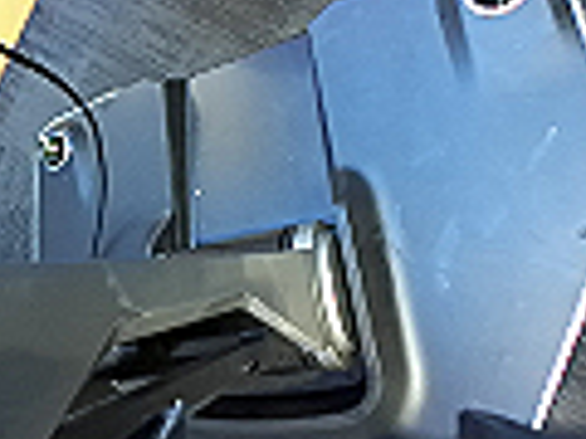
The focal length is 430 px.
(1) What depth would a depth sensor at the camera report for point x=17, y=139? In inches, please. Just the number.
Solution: 36.9
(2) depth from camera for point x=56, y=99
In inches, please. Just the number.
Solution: 35.9
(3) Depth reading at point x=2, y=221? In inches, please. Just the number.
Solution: 37.0
